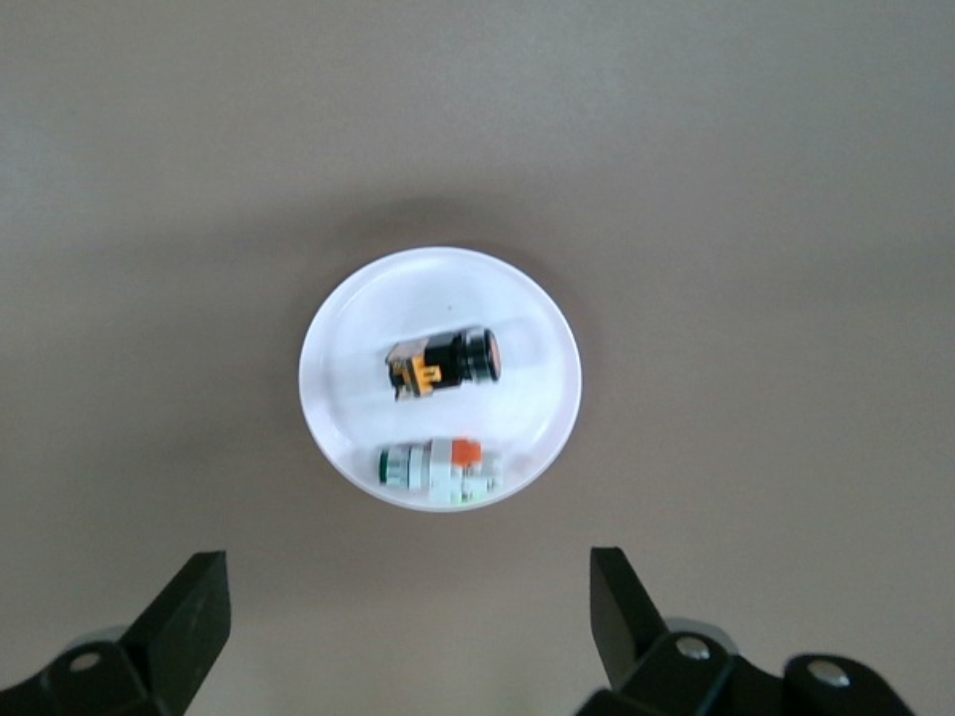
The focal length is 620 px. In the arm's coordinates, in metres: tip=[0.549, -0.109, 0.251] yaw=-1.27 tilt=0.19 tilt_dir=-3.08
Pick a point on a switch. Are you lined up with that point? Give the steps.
Switch: pixel (441, 363)
Going straight down, the gripper lands at: (444, 314)
Offset right in the picture ≈ 0.000 m
Offset up in the picture ≈ -0.022 m
Picture right, in the arm's axes = (cos(yaw), sin(yaw)) = (cos(-1.27), sin(-1.27)) = (0.296, -0.955)
Picture up, in the arm's axes = (-sin(yaw), cos(yaw)) = (0.955, 0.296)
Move = offset right * picture right + offset up * picture up = 0.000 * (0.296, -0.955) + (-0.022) * (0.955, 0.296) = (-0.021, -0.007) m
Goal = tip + move = (0.549, -0.109) + (-0.021, -0.007) = (0.528, -0.116) m
Distance to move = sqrt((-0.021)^2 + (-0.007)^2) = 0.022 m
Lined up (within 0.02 m)? 0.022 >= 0.02, so no
